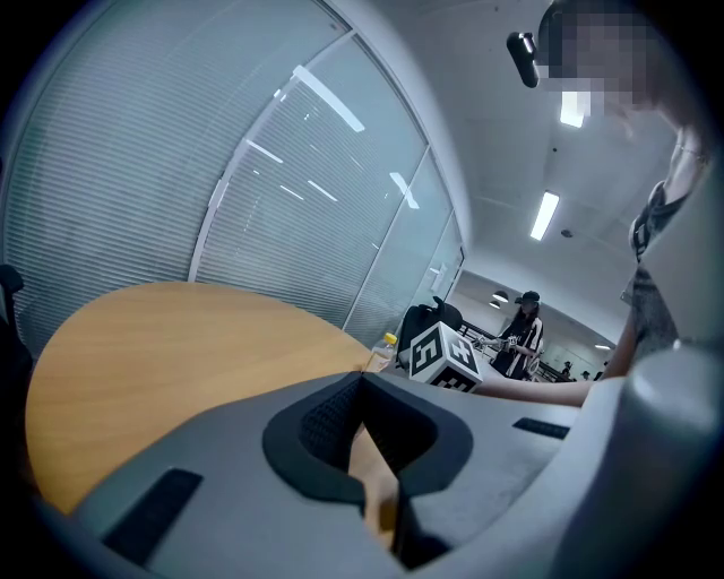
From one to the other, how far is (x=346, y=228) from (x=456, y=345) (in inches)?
40.79

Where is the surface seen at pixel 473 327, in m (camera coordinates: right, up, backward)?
(2.873, -0.953, -3.874)

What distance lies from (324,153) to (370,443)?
3.898ft

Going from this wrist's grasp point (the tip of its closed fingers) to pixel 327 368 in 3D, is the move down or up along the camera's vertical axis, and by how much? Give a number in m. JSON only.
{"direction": "down", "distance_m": 0.193}

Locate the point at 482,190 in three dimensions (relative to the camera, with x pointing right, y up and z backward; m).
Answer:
(2.402, 1.978, -2.688)

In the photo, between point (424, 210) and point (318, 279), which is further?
point (424, 210)

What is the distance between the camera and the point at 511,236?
319.8 cm

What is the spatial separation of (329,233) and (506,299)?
4969mm

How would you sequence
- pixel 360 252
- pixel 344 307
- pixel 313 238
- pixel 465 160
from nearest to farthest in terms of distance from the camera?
pixel 313 238 → pixel 360 252 → pixel 344 307 → pixel 465 160

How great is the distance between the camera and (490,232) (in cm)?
350.7

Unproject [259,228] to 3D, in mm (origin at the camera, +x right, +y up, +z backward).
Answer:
(-483, 293, -722)

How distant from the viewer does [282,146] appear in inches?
24.20

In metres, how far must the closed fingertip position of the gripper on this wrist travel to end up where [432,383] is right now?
0.099

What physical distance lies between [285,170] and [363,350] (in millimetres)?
927

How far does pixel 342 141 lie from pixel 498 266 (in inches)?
166.09

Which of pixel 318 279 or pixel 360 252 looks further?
pixel 360 252

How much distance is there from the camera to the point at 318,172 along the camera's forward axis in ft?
2.605

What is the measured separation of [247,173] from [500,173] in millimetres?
3570

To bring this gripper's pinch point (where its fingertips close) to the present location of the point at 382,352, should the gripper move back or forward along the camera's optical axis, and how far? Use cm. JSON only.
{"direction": "forward", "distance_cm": 42.5}

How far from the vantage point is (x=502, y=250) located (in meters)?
3.325

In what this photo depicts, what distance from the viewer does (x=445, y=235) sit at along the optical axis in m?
2.329

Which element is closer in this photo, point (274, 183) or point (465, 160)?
point (274, 183)

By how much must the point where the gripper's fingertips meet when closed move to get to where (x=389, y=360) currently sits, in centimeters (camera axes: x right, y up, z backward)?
(8.6, -17.7, -42.5)

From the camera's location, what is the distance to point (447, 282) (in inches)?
133.99

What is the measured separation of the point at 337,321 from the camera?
1399 mm

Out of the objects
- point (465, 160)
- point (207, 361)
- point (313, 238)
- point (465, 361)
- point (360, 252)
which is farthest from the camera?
point (465, 160)

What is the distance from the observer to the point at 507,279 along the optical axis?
3.232 meters
